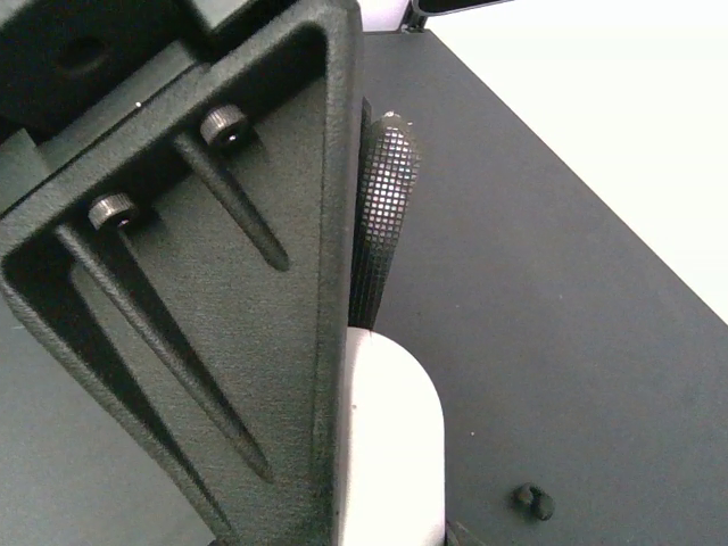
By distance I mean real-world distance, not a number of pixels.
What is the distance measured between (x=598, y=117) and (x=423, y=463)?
0.652m

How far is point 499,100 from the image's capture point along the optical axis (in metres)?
0.711

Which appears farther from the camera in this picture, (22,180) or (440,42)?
(440,42)

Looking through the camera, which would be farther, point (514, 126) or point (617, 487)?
point (514, 126)

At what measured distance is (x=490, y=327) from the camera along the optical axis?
45.1 centimetres

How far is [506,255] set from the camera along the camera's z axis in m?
0.516

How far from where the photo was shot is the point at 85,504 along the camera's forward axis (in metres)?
0.271

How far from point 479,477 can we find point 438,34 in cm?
68.3

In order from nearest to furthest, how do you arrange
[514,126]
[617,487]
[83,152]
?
[83,152] < [617,487] < [514,126]

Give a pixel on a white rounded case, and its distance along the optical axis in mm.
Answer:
(396, 445), 92 mm

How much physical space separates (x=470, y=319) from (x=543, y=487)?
0.145 meters

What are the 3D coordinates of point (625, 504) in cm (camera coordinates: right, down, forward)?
(20.0, 17.8, 38.8)

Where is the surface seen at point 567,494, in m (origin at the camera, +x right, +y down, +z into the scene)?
(0.152, 0.166, 0.377)

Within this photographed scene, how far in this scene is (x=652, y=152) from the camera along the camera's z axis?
597 millimetres

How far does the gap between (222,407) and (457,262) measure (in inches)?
16.93

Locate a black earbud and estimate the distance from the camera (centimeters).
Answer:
(532, 501), 35.3 centimeters

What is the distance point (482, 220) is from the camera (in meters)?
0.537

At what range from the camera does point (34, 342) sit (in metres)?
0.312

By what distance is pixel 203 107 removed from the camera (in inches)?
2.43
